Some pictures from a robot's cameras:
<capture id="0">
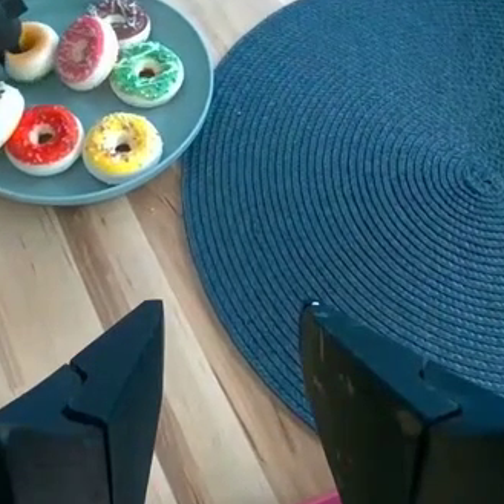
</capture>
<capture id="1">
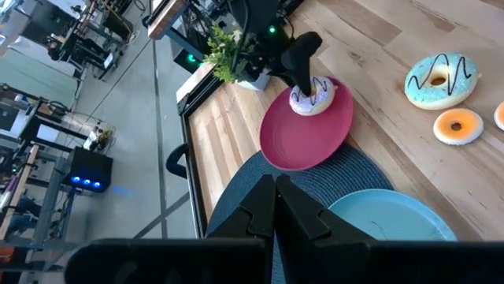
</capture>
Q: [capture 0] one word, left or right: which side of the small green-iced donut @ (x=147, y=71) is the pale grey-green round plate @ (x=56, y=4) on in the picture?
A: left
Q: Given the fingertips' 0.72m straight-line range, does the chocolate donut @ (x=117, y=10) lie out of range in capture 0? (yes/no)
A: no
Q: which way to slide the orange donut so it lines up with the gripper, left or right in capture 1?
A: left
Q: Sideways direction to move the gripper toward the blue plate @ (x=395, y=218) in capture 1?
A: right
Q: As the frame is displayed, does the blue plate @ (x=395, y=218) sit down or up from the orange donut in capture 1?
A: down
